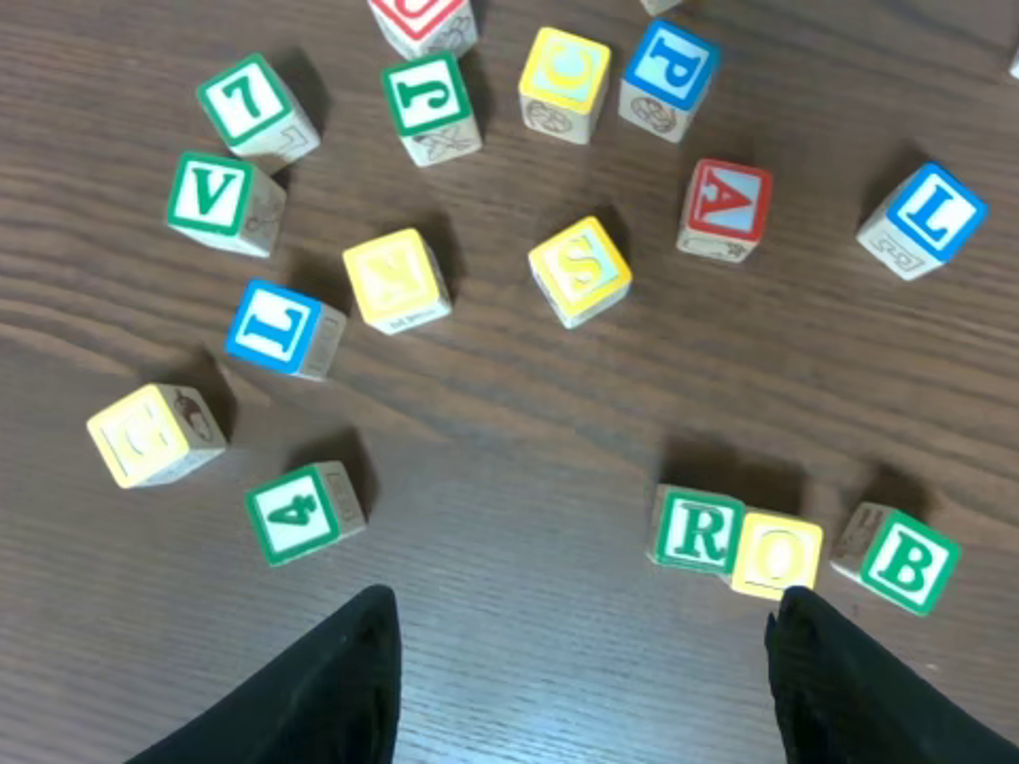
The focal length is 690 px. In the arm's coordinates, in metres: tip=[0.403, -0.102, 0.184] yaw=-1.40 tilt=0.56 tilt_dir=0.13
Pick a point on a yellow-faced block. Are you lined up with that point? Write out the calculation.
Yellow-faced block: pixel (780, 540)
Spot straight below the gripper: (565, 512)
Gap right in the image ≈ 0.079 m
Gap up in the image ≈ -0.008 m
Image right, in the arm's axes = (cos(yaw), sin(yaw)) = (cos(-1.40), sin(-1.40)) = (0.170, -0.985)
Image up, in the arm's axes = (-sin(yaw), cos(yaw)) = (0.985, 0.170)
Move = gap right × image right + gap up × image up = 0.079 × (0.170, -0.985) + (-0.008) × (0.985, 0.170) = (0.006, -0.079) m
New position = tip + move = (0.403, -0.102) + (0.006, -0.079) = (0.409, -0.181) m
Length of the move = √(0.006² + (-0.079)²) = 0.079 m
Lined up (within 0.02 m)? 0.079 ≥ 0.02, so no
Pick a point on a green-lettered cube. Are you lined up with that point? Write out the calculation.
Green-lettered cube: pixel (304, 508)
Spot straight below the gripper: (565, 512)
Gap right in the image ≈ -0.097 m
Gap up in the image ≈ 0.004 m
Image right, in the arm's axes = (cos(yaw), sin(yaw)) = (cos(-1.40), sin(-1.40)) = (0.170, -0.985)
Image up, in the arm's axes = (-sin(yaw), cos(yaw)) = (0.985, 0.170)
Move = gap right × image right + gap up × image up = -0.097 × (0.170, -0.985) + 0.004 × (0.985, 0.170) = (-0.013, 0.096) m
New position = tip + move = (0.403, -0.102) + (-0.013, 0.096) = (0.390, -0.006) m
Length of the move = √((-0.013)² + 0.096²) = 0.097 m
Lined up (within 0.02 m)? 0.097 ≥ 0.02, so no
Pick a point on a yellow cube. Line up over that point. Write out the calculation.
Yellow cube: pixel (389, 264)
Spot straight below the gripper: (565, 512)
Gap right in the image ≈ -0.068 m
Gap up in the image ≈ 0.095 m
Image right, in the arm's axes = (cos(yaw), sin(yaw)) = (cos(-1.40), sin(-1.40)) = (0.170, -0.985)
Image up, in the arm's axes = (-sin(yaw), cos(yaw)) = (0.985, 0.170)
Move = gap right × image right + gap up × image up = -0.068 × (0.170, -0.985) + 0.095 × (0.985, 0.170) = (0.082, 0.083) m
New position = tip + move = (0.403, -0.102) + (0.082, 0.083) = (0.485, -0.019) m
Length of the move = √(0.082² + 0.083²) = 0.117 m
Lined up already (within 0.02 m)? 0.117 ≥ 0.02, so no
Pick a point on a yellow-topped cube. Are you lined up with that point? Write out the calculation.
Yellow-topped cube: pixel (158, 436)
Spot straight below the gripper: (565, 512)
Gap right in the image ≈ -0.153 m
Gap up in the image ≈ 0.029 m
Image right, in the arm's axes = (cos(yaw), sin(yaw)) = (cos(-1.40), sin(-1.40)) = (0.170, -0.985)
Image up, in the arm's axes = (-sin(yaw), cos(yaw)) = (0.985, 0.170)
Move = gap right × image right + gap up × image up = -0.153 × (0.170, -0.985) + 0.029 × (0.985, 0.170) = (0.003, 0.156) m
New position = tip + move = (0.403, -0.102) + (0.003, 0.156) = (0.406, 0.054) m
Length of the move = √(0.003² + 0.156²) = 0.156 m
Lined up (within 0.02 m)? 0.156 ≥ 0.02, so no
